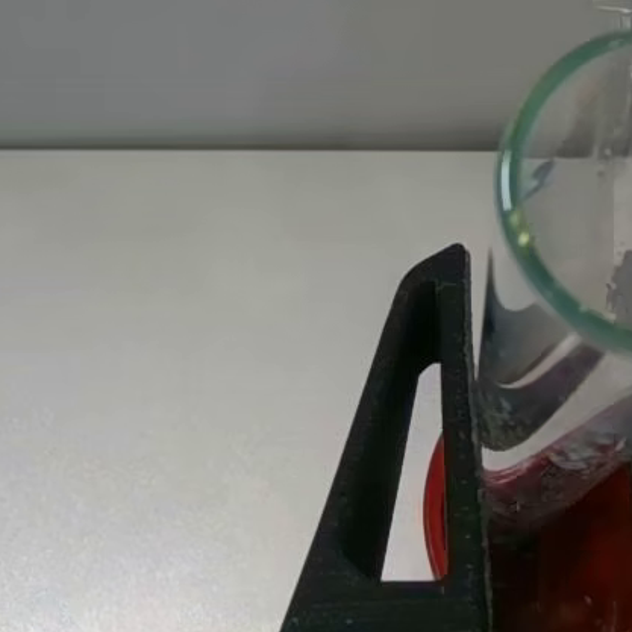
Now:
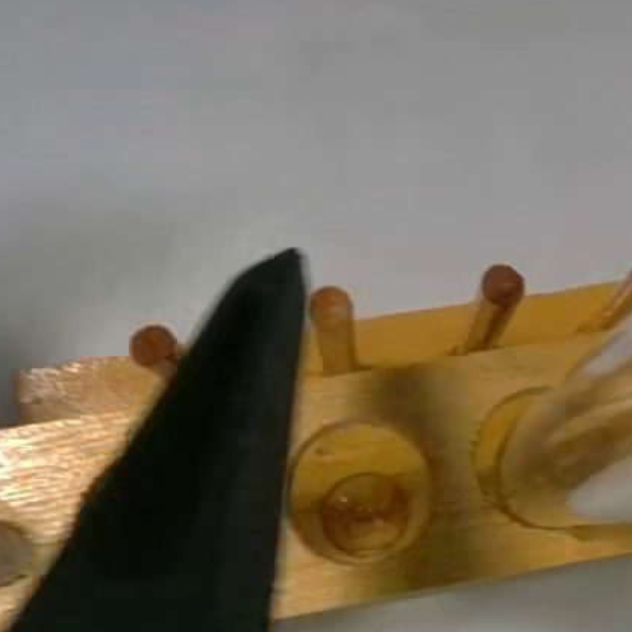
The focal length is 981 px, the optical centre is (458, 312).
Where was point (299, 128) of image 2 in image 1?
out of view
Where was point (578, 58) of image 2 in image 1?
out of view
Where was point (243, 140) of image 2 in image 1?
out of view
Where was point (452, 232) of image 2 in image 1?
out of view
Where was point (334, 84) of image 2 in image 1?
out of view
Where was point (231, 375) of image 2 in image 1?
on the gripper
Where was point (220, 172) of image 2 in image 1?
out of view
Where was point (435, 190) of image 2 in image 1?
out of view
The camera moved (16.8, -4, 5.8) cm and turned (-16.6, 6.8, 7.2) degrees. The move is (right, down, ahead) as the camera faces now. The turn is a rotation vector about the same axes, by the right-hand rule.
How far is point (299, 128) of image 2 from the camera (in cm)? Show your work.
In image 1: out of view, so can't triangulate
Depth ~ 25.8 cm
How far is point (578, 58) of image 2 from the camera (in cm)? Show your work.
In image 1: out of view, so can't triangulate
Depth ~ 26.9 cm
